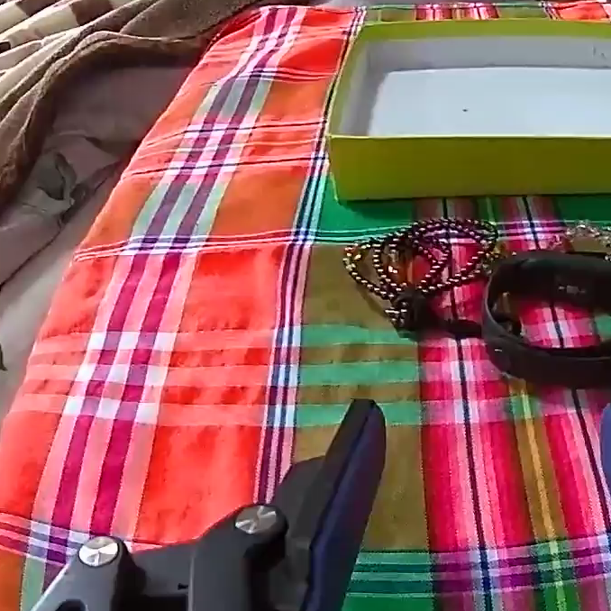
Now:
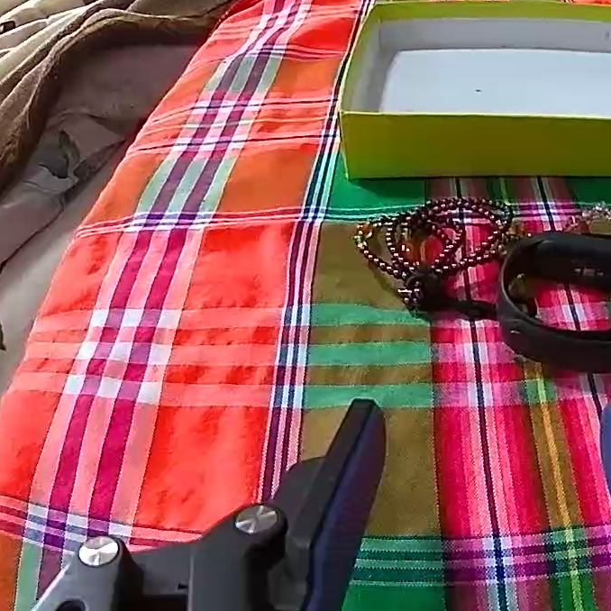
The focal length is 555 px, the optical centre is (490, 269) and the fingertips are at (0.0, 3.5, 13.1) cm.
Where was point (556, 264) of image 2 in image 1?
[540, 282]
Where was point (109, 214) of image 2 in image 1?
[105, 237]
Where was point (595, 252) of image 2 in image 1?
[578, 270]
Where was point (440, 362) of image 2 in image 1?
[428, 380]
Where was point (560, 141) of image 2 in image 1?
[546, 160]
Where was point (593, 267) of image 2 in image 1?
[576, 284]
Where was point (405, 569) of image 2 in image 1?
[395, 580]
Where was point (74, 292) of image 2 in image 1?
[72, 315]
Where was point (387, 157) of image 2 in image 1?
[375, 179]
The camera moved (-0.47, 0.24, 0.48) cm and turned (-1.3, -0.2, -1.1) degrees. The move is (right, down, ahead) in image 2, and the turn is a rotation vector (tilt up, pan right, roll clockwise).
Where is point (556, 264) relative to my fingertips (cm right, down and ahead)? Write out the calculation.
Match in image 1: (540, 282)
Lens distortion: small
With the camera's turn undone = (540, 282) rotated by (1.3, 0.2, 1.1) degrees = (542, 270)
Disparity in x = 542 - 556 = -14 px
Pixels from centre = 542 - 490 = 52 px
Depth = (focal length * move right - pixels from centre * move ahead) / disparity = (555 * (-0.47) - 52 * 0.48) / (-14) = (-260.85 - 24.96) / (-14) = -285.81 / (-14) = 20.4 cm
Right of the camera = (x - centre x) * depth / focal length = (556 - 490) * 20.4 / 555 = 2.4 cm
Down from the camera = (y - centre y) * depth / focal length = (264 - 269) * 20.4 / 555 = -0.2 cm
From the fingertips = (right, down, depth) - fingertips = (2.4, -0.2, 20.4) - (0.0, 3.5, 13.1) = (2.4, -3.7, 7.3) cm
Between the fingers? no
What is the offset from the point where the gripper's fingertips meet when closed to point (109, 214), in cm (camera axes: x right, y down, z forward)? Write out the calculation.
Match in image 1: (105, 237)
Lens distortion: too large to triangulate
Estimated depth ≈ 21.8 cm
Right of the camera ≈ -18.1 cm
Down from the camera ≈ -2.6 cm
From the fingertips = (right, down, depth) - fingertips = (-18.1, -2.6, 21.8) - (0.0, 3.5, 13.1) = (-18.1, -6.1, 8.7) cm
Between the fingers? no
